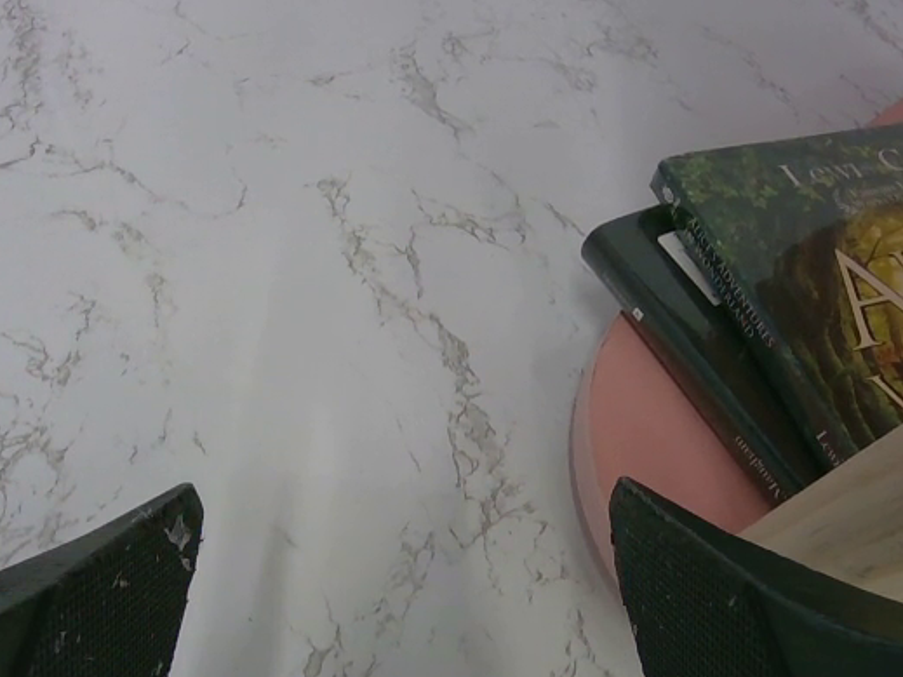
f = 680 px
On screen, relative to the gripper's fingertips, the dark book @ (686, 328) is higher.
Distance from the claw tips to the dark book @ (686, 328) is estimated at 4.6 in.
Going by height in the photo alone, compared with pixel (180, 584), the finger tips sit higher.
